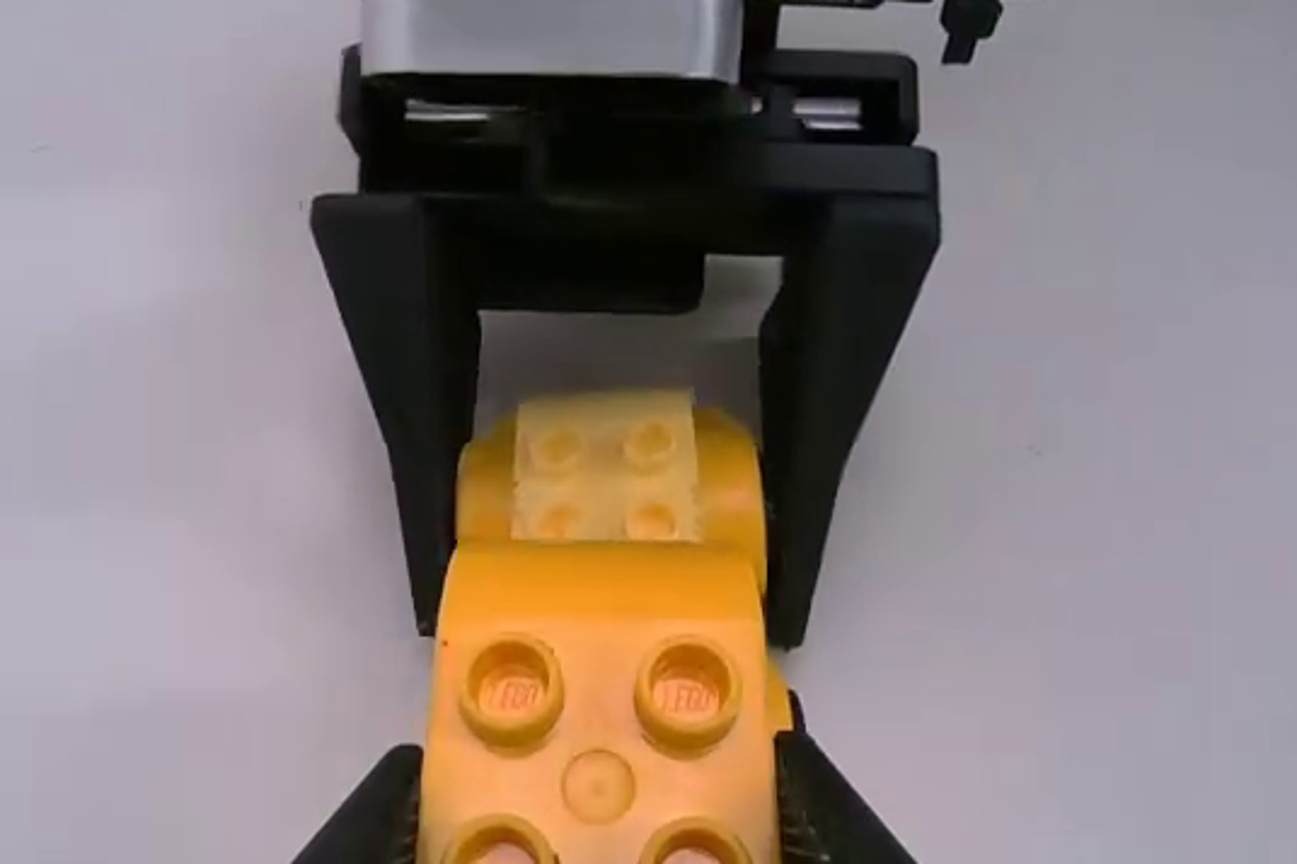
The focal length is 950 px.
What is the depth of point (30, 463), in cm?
22.2
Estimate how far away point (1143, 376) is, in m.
0.213
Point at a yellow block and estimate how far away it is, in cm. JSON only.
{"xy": [598, 841], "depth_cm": 8.1}
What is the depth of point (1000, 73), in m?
0.276
